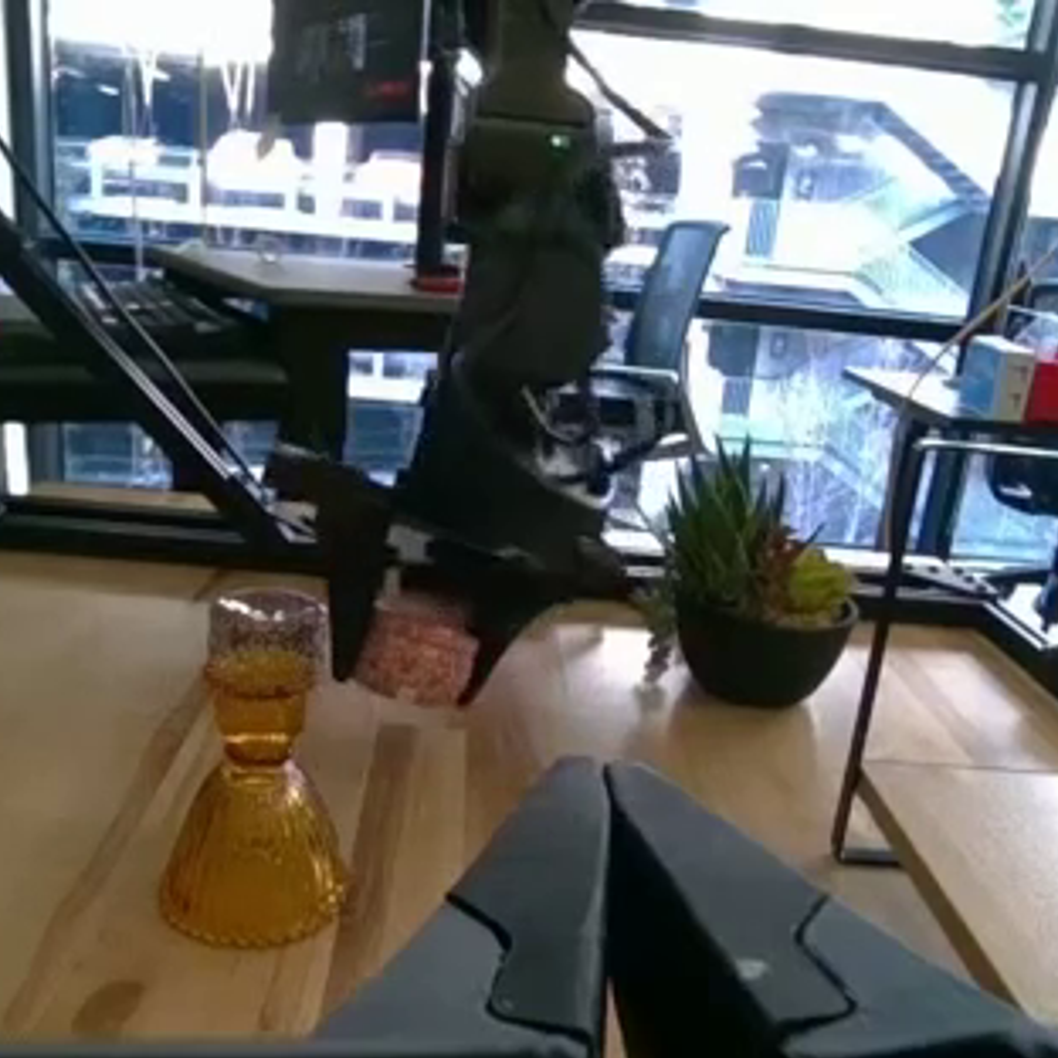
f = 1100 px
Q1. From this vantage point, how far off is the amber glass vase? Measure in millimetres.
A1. 385

